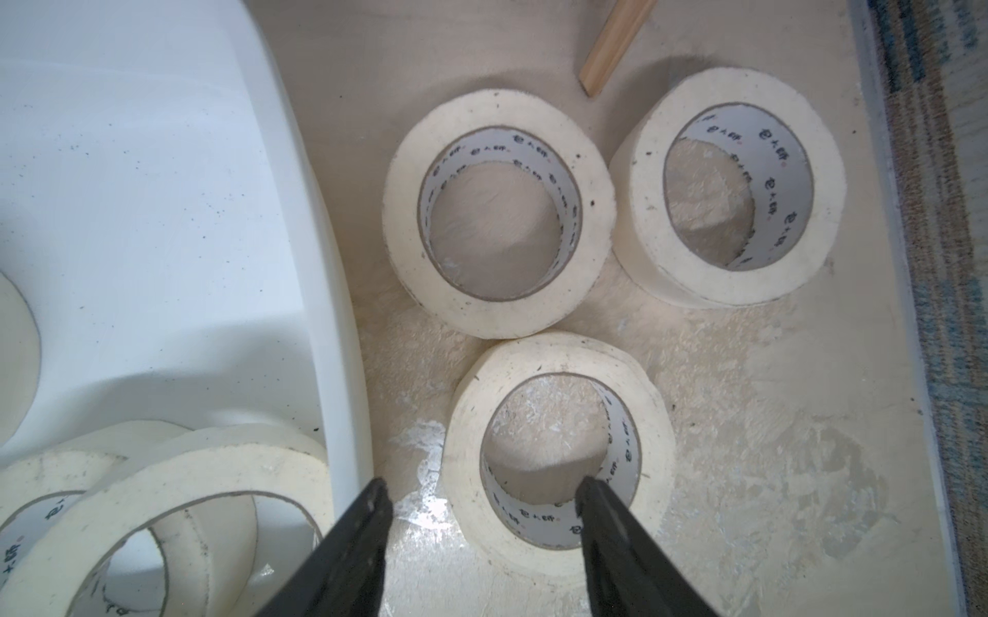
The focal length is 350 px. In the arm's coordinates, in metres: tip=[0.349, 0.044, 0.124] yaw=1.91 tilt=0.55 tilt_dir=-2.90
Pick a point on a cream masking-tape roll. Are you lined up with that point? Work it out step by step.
Cream masking-tape roll: pixel (526, 534)
Going straight down, the gripper lands at: (480, 432)
Error right in the picture ≈ 0.024 m
Error up in the picture ≈ -0.049 m
Picture right, in the arm's axes = (cos(yaw), sin(yaw)) = (cos(1.91), sin(1.91)) = (-0.333, 0.943)
Picture up, in the arm's axes = (-sin(yaw), cos(yaw)) = (-0.943, -0.333)
Move = error right × picture right + error up × picture up = 0.024 × (-0.333, 0.943) + (-0.049) × (-0.943, -0.333) = (0.038, 0.039) m
Goal = tip + move = (0.349, 0.044) + (0.038, 0.039) = (0.387, 0.083) m
Distance to move = √(0.038² + 0.039²) = 0.054 m
Lined up (within 0.02 m)? 0.054 ≥ 0.02, so no
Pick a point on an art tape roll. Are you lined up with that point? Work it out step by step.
Art tape roll: pixel (492, 125)
Going straight down, the gripper lands at: (480, 432)
Error right in the picture ≈ 0.004 m
Error up in the picture ≈ 0.141 m
Picture right, in the arm's axes = (cos(yaw), sin(yaw)) = (cos(1.91), sin(1.91)) = (-0.333, 0.943)
Picture up, in the arm's axes = (-sin(yaw), cos(yaw)) = (-0.943, -0.333)
Move = error right × picture right + error up × picture up = 0.004 × (-0.333, 0.943) + 0.141 × (-0.943, -0.333) = (-0.134, -0.043) m
Goal = tip + move = (0.349, 0.044) + (-0.134, -0.043) = (0.215, 0.001) m
Distance to move = √((-0.134)² + (-0.043)²) = 0.141 m
Lined up (within 0.02 m)? 0.141 ≥ 0.02, so no
